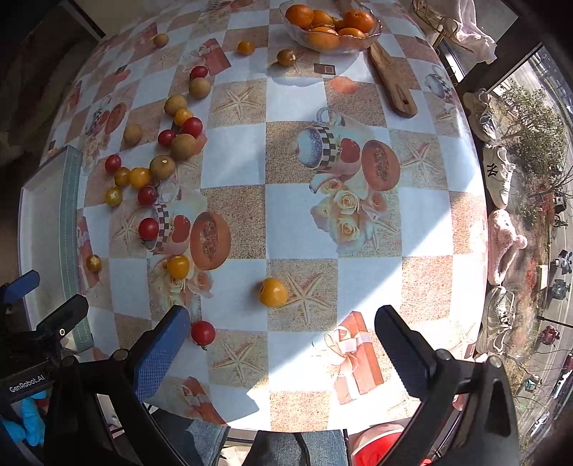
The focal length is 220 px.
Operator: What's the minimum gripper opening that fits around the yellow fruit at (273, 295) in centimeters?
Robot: Roughly 2.3 cm.
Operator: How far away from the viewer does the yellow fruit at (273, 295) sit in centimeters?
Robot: Looks like 17.2 cm.
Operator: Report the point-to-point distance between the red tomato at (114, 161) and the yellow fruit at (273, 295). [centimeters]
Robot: Just about 23.2 cm.
